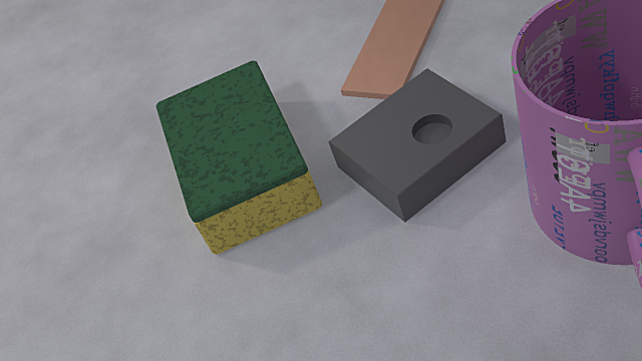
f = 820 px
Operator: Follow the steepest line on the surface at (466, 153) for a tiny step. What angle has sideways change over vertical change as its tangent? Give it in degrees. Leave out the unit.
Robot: 0
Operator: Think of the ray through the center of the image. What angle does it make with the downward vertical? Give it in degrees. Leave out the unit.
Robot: 44
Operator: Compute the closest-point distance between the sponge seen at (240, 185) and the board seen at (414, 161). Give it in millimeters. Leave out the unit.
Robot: 15
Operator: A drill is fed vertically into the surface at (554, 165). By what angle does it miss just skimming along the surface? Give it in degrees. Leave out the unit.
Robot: 0
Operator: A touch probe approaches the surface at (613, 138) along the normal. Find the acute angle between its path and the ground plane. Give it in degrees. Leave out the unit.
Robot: 0
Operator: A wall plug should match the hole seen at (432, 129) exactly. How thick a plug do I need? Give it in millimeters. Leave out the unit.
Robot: 19
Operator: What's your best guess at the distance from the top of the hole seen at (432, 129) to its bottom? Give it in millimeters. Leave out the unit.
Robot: 6
